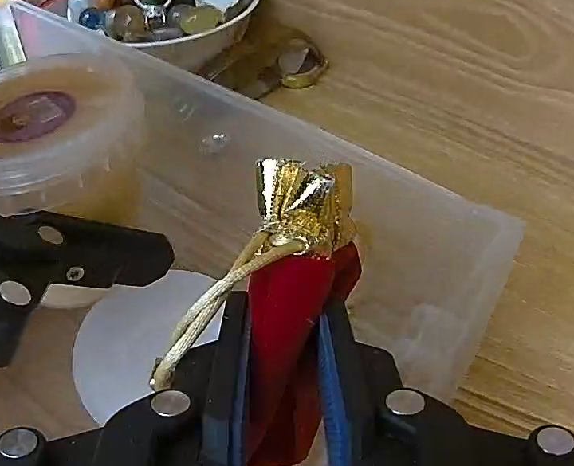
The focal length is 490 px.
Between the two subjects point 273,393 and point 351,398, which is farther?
point 273,393

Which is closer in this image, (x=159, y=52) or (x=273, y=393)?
(x=273, y=393)

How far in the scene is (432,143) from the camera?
0.871 feet

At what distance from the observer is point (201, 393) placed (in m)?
0.08

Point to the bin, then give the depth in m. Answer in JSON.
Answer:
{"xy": [475, 263], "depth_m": 0.139}

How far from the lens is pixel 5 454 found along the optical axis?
6.3cm

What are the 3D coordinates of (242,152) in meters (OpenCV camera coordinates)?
(-0.017, -0.030, 0.182)

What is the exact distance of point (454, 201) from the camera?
14.3 centimetres

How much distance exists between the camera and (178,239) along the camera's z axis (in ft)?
0.72

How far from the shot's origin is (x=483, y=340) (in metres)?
0.20

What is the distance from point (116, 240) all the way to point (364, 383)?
0.08 meters

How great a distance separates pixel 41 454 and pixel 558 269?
0.23 metres

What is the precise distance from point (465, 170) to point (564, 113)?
0.226 ft

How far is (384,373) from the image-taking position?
91mm

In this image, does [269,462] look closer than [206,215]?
Yes

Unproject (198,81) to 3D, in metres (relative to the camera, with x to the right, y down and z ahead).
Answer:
(-0.032, -0.054, 0.169)

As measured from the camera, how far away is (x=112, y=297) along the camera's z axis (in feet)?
0.54

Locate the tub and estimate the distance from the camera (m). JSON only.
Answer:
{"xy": [41, 136], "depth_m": 0.119}

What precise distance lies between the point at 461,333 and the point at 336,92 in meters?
0.20
